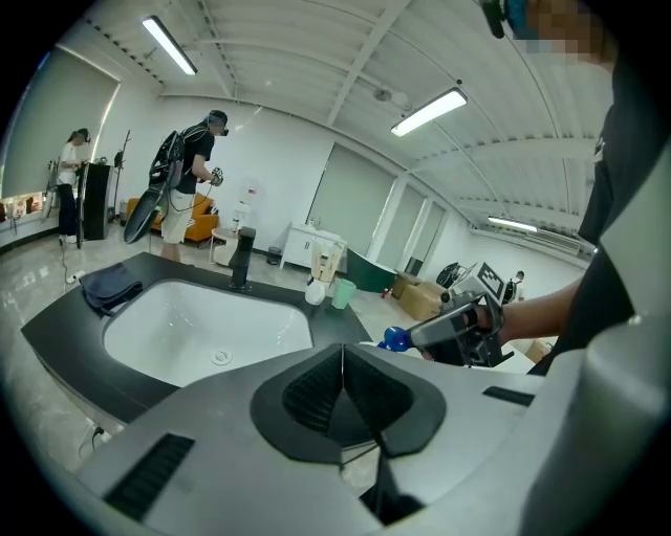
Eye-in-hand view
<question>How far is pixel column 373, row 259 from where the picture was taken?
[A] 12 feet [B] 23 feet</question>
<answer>[A]</answer>
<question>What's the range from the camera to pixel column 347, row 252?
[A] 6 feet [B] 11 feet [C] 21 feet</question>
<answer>[B]</answer>
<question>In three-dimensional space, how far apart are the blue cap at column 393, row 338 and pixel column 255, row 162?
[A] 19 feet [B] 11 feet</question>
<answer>[B]</answer>
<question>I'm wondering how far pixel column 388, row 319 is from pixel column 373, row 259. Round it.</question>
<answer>5 feet</answer>
